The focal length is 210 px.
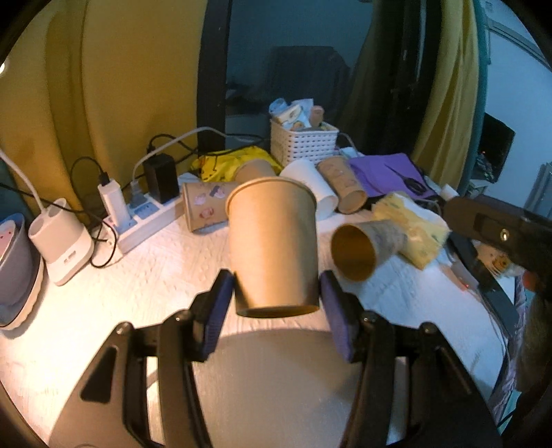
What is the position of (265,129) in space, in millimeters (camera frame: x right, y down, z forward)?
(-23, -243, 508)

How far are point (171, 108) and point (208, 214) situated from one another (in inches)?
6.91

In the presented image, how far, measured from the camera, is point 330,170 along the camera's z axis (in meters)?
0.341

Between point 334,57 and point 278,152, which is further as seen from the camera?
point 334,57

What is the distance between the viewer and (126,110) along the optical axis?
207mm

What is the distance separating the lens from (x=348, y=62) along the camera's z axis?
2.047 ft

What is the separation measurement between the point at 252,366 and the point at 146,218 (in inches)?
9.43

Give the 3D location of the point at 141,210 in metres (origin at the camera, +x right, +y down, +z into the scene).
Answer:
(-0.201, -0.019, 0.274)

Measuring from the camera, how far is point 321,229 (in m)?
0.313

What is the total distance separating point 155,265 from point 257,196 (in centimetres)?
19.2

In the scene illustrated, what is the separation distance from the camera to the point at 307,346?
0.590ft

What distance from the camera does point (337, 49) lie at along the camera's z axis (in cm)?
53.7

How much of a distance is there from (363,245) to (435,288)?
14.1cm

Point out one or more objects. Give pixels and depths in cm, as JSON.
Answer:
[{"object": "tabletop", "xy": [166, 262], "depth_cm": 24.5}]

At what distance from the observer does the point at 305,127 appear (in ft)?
1.117

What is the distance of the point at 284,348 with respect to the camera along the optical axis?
0.582 ft

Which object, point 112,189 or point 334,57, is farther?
point 334,57

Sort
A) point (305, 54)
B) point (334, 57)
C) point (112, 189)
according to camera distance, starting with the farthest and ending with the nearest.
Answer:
point (334, 57)
point (305, 54)
point (112, 189)
